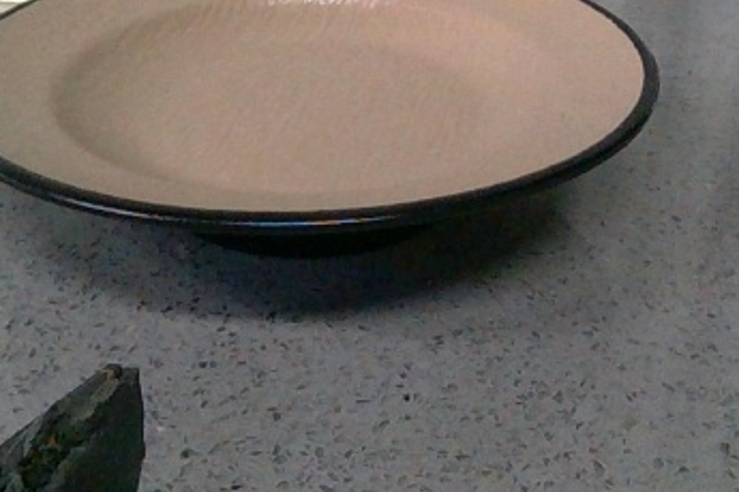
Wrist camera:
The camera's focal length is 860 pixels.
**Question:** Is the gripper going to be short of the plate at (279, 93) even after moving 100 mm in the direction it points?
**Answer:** Yes.

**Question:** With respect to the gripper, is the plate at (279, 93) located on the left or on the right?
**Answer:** left

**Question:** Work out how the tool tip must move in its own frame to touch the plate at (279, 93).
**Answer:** 54 mm to the left / 54 mm down / 217 mm forward.

